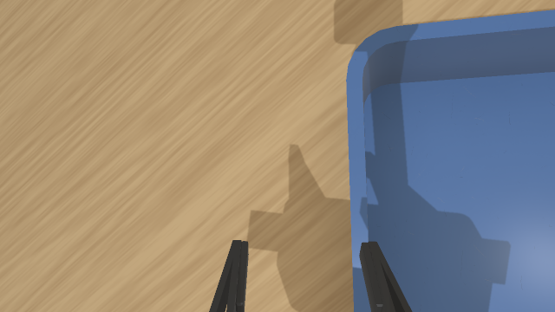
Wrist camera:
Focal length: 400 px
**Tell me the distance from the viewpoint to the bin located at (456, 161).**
About 0.212 m.

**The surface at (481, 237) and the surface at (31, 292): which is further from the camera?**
The surface at (31, 292).

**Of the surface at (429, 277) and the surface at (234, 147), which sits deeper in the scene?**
The surface at (234, 147).

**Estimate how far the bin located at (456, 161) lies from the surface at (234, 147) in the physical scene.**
About 0.126 m.

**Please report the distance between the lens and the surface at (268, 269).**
About 0.232 m.

